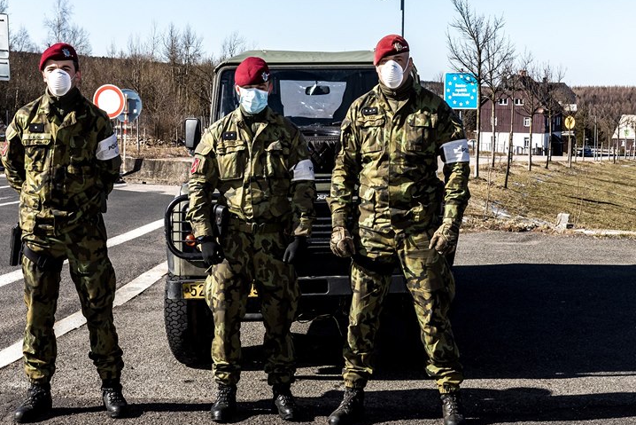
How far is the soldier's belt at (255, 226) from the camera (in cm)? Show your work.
Endpoints: (223, 225), (289, 229)
Physical span ≈ 38.4 cm
Apparent span = sqrt((289 - 223)^2 + (229 - 225)^2) = 66 px
Focal length ≈ 730 px
Distance from the camera = focal length * physical span / apparent span = 730 * 38.4 / 66 = 424.7 cm
